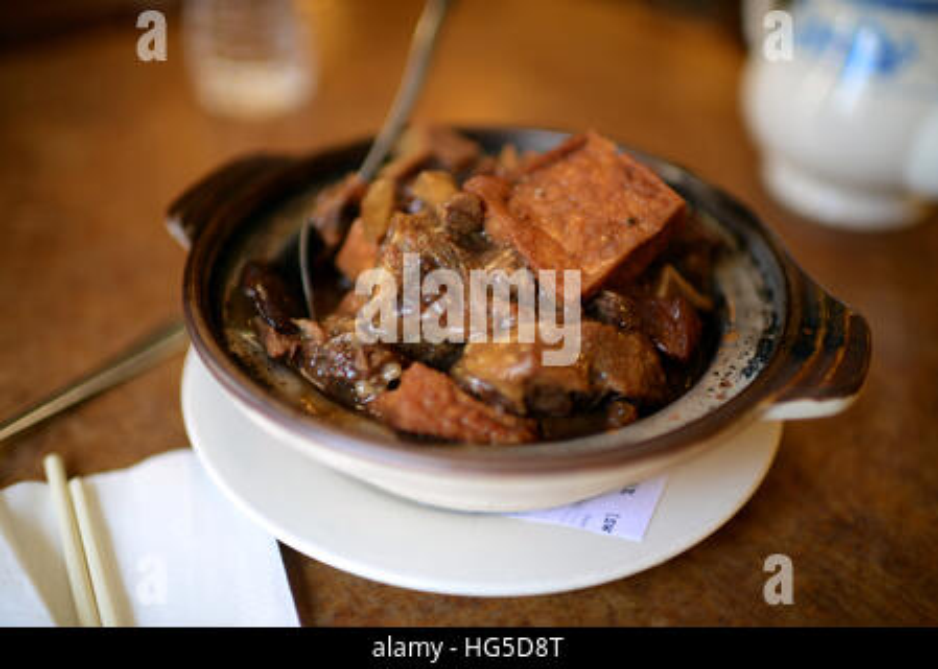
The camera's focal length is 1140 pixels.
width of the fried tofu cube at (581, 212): 64 millimetres
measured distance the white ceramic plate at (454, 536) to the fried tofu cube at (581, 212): 134 millimetres
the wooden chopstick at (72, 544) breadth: 7 millimetres
